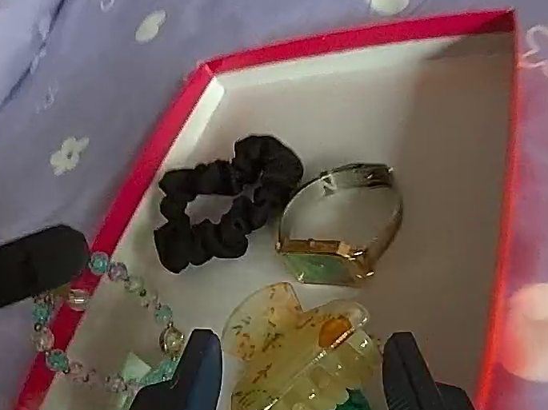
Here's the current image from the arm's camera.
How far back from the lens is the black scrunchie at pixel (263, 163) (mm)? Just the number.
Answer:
250
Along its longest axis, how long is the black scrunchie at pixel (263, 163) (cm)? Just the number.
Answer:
8.5
